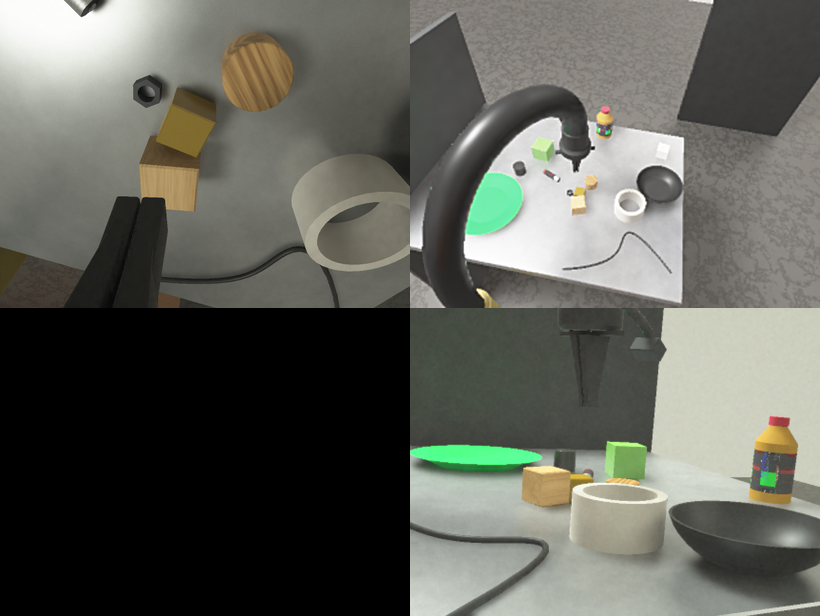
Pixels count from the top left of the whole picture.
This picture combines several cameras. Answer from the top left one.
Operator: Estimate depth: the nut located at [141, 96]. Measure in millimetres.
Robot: The camera is 205 mm from the nut located at [141, 96].
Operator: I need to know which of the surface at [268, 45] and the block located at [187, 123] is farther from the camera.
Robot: I'd go with the block located at [187, 123].
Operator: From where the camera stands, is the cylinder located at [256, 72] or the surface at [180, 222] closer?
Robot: The closer one is the cylinder located at [256, 72].
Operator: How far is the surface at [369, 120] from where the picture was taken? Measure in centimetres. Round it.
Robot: 22 cm, roughly.
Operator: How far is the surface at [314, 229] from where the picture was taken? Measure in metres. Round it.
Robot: 0.22 m, roughly.
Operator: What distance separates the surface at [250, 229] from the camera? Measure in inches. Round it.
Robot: Estimated at 11 in.
